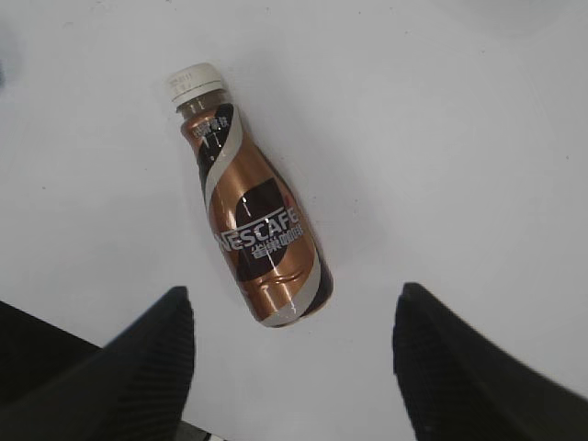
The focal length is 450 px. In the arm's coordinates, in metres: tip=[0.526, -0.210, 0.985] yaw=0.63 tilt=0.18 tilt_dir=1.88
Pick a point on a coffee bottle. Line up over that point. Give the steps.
Coffee bottle: pixel (262, 231)
Going straight down, the gripper lands at: (271, 182)
Offset right in the picture ≈ -0.006 m
Offset up in the picture ≈ -0.027 m
Picture right, in the arm's axes = (cos(yaw), sin(yaw)) = (cos(0.63), sin(0.63)) = (0.808, 0.589)
Picture up, in the arm's axes = (-sin(yaw), cos(yaw)) = (-0.589, 0.808)
Move = offset right * picture right + offset up * picture up = -0.006 * (0.808, 0.589) + (-0.027) * (-0.589, 0.808) = (0.011, -0.025) m
Goal = tip + move = (0.526, -0.210) + (0.011, -0.025) = (0.537, -0.235) m
Distance to move = sqrt(0.011^2 + (-0.025)^2) = 0.027 m
Lined up before the move (within 0.02 m)? 0.027 >= 0.02, so no
